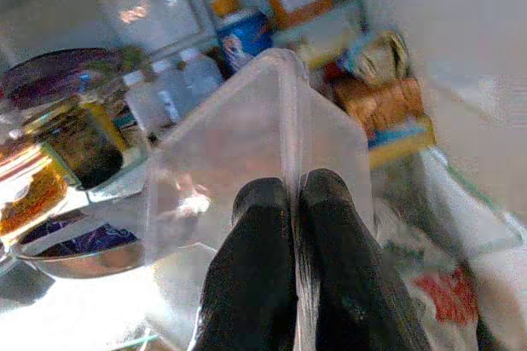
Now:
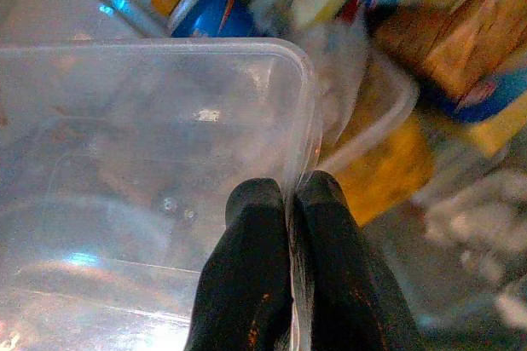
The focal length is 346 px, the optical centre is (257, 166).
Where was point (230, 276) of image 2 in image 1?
on the gripper
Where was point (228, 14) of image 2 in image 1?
[259, 36]
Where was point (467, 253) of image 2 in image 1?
hidden
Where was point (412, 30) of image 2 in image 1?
[353, 91]
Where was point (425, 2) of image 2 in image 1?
[362, 79]
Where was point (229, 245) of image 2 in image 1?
on the gripper
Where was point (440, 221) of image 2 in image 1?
hidden
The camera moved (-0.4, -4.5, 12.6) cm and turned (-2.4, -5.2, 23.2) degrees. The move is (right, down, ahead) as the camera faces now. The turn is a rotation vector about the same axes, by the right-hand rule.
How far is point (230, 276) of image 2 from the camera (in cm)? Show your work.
Same point in image 1: it moves with the camera, so can't triangulate
Depth ≈ 6.1 cm
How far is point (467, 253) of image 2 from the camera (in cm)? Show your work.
Same point in image 1: hidden, so can't triangulate
Depth ≈ 21.7 cm
